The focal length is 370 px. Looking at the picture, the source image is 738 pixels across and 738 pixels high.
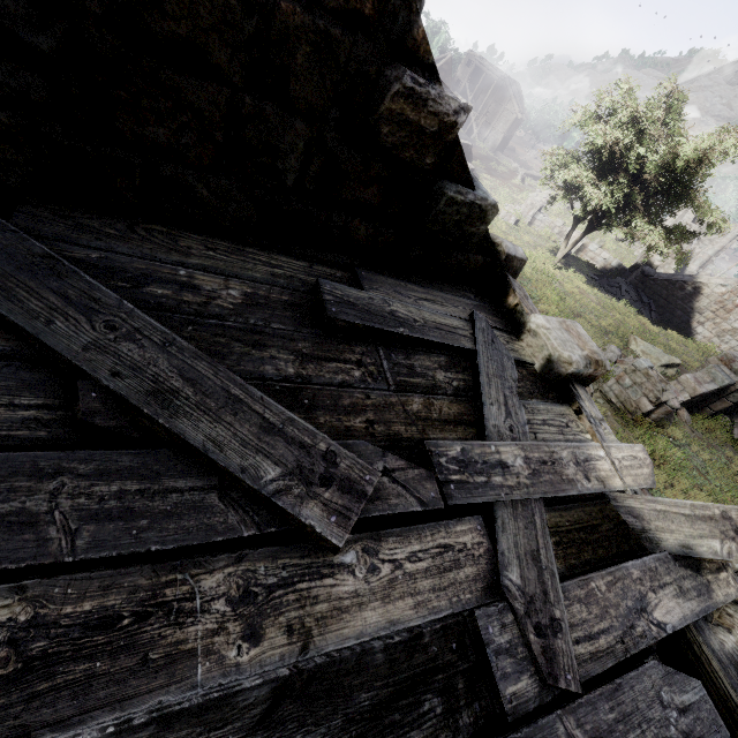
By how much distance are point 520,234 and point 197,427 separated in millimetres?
29551

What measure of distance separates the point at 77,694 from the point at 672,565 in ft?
10.3

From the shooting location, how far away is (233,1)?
168cm

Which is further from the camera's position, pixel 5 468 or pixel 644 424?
pixel 644 424

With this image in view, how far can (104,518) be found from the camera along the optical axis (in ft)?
4.00

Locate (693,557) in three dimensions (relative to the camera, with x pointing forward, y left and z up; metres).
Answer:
(2.52, -2.22, -1.29)

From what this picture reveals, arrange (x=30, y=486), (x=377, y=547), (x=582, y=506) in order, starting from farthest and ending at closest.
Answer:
(x=582, y=506), (x=377, y=547), (x=30, y=486)

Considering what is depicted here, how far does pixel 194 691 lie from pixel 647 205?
28394mm

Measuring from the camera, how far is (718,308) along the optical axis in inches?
926

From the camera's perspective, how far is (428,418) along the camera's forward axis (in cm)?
231

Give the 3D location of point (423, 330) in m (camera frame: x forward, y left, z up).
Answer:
(2.74, -0.41, 0.29)

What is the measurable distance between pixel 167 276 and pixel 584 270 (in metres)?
29.9

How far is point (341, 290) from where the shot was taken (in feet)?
8.29

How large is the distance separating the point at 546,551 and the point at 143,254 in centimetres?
275

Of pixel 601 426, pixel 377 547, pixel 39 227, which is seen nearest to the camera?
pixel 377 547

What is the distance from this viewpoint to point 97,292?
1.69 metres

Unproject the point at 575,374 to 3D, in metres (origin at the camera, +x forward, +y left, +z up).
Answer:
(3.27, -1.83, -0.05)

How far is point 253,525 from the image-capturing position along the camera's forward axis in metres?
1.38

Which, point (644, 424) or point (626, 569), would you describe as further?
point (644, 424)

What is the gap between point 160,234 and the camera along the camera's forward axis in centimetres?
225

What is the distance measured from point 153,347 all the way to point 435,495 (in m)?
1.46

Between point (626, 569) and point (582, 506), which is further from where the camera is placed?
point (582, 506)

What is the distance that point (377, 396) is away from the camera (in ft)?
7.30
